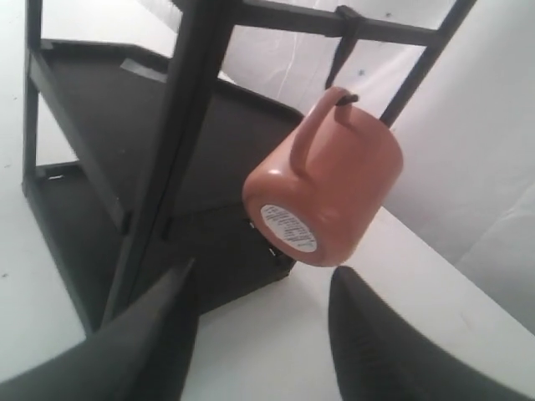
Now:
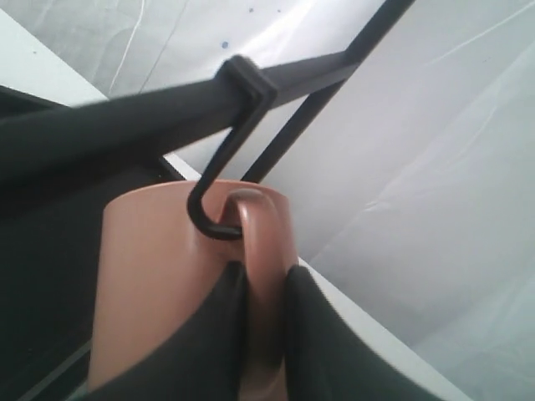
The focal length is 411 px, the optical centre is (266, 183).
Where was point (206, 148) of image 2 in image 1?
hidden
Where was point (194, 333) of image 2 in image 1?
on the gripper
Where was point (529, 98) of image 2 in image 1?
out of view
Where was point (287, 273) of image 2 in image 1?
on the gripper
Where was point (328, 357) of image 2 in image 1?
on the gripper
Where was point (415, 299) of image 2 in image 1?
out of view
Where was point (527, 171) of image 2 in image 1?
out of view
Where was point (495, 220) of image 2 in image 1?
out of view
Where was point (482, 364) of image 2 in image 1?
out of view
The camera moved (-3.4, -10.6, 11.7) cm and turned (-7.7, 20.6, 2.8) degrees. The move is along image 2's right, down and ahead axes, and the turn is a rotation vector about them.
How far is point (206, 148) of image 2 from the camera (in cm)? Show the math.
Same point in image 1: hidden, so can't triangulate
Depth: about 68.0 cm
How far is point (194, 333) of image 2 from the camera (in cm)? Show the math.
Same point in image 1: it moves with the camera, so can't triangulate
Depth: about 7.7 cm
